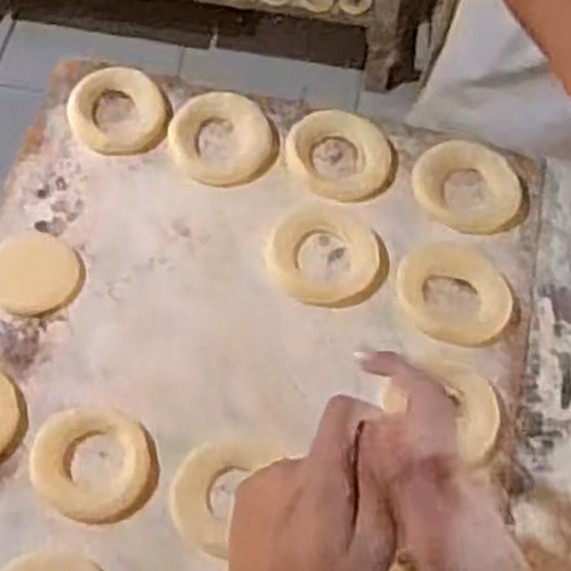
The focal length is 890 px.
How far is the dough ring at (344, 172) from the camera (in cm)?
73.0
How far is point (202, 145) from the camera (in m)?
0.73
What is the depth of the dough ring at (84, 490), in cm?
61.1
